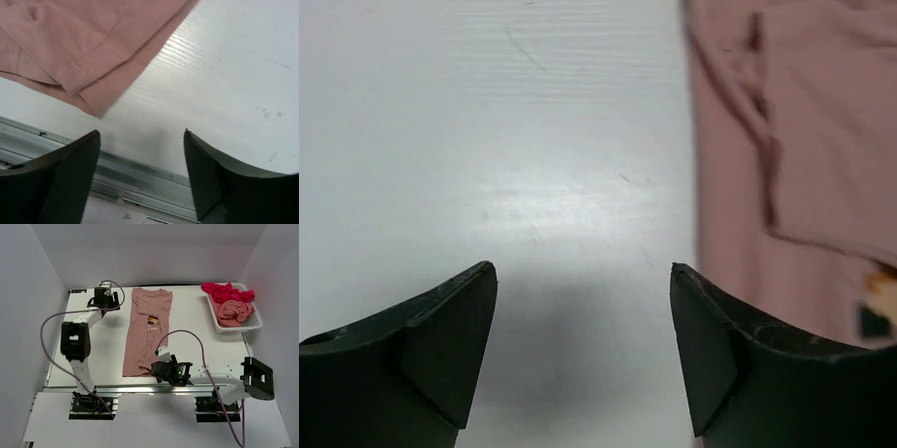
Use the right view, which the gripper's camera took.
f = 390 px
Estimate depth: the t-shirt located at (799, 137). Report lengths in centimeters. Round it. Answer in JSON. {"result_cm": 27}
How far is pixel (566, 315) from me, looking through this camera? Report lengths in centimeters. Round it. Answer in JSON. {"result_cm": 24}
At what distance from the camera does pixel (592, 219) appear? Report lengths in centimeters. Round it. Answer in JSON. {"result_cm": 25}
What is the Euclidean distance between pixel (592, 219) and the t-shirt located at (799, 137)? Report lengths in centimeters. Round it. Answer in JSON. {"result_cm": 16}
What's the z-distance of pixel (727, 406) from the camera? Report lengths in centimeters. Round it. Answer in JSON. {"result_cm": 8}
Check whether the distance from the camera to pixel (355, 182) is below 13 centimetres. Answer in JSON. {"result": false}
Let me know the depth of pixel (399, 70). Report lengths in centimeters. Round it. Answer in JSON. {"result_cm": 23}
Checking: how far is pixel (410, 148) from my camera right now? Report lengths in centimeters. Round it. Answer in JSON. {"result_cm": 23}
